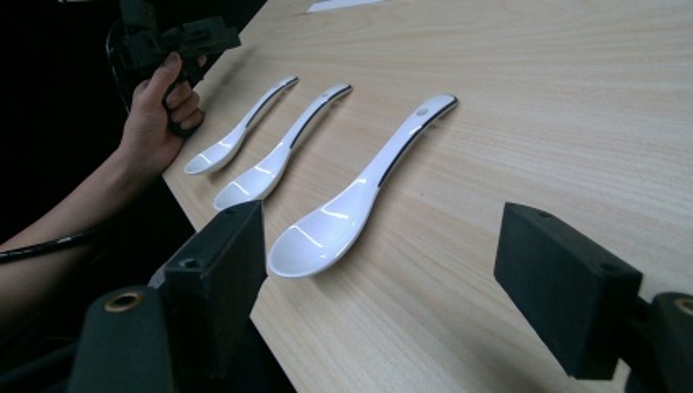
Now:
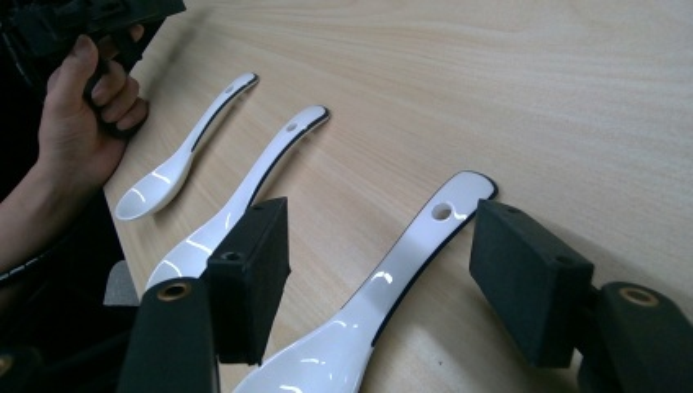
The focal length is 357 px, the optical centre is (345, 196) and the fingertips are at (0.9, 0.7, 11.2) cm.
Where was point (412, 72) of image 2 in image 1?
[408, 55]
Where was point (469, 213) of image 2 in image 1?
[438, 110]
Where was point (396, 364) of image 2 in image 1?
[393, 203]
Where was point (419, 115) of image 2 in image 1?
[411, 76]
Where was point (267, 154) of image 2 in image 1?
[304, 115]
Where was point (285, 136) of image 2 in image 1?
[319, 99]
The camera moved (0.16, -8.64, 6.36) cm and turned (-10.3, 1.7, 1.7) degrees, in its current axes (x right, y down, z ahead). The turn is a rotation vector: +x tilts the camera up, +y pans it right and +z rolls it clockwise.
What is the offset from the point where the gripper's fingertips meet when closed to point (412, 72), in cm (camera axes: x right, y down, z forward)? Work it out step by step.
In image 1: (408, 55)
Lens distortion: small
Corrected for the turn = (408, 55) rotated by (10.3, -1.7, -1.7) degrees = (397, -27)
Disparity in y = -27 − 72 = -99 px
Pixels from centre = -27 − 196 = -223 px
Depth = (focal length × move down − pixels from centre × move ahead) / disparity = (357 × (-8.64) − (-223) × 6.36) / (-99) = (-3084.48 − (-1418.28)) / (-99) = -1666.2 / (-99) = 16.8 cm
Right of the camera = (x − centre x) × depth / focal length = (412 − 345) × 16.8 / 357 = 3.2 cm
Down from the camera = (y − centre y) × depth / focal length = (72 − 196) × 16.8 / 357 = -5.8 cm
Offset = (right, down, depth) − fingertips = (3.2, -5.8, 16.8) − (0.9, 0.7, 11.2) = (2.3, -6.5, 5.6) cm
Between the fingers? no
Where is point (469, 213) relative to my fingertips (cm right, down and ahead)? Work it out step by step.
In image 1: (438, 110)
Lens distortion: small
Corrected for the turn = (438, 110) rotated by (10.3, -1.7, -1.7) degrees = (429, 36)
Disparity in y = 36 − 213 = -177 px
Pixels from centre = 36 − 196 = -160 px
Depth = (focal length × move down − pixels from centre × move ahead) / disparity = (357 × (-8.64) − (-160) × 6.36) / (-177) = (-3084.48 − (-1017.6)) / (-177) = -2066.88 / (-177) = 11.7 cm
Right of the camera = (x − centre x) × depth / focal length = (469 − 345) × 11.7 / 357 = 4.1 cm
Down from the camera = (y − centre y) × depth / focal length = (213 − 196) × 11.7 / 357 = 0.6 cm
Offset = (right, down, depth) − fingertips = (4.1, 0.6, 11.7) − (0.9, 0.7, 11.2) = (3.2, -0.1, 0.5) cm
Between the fingers? maybe
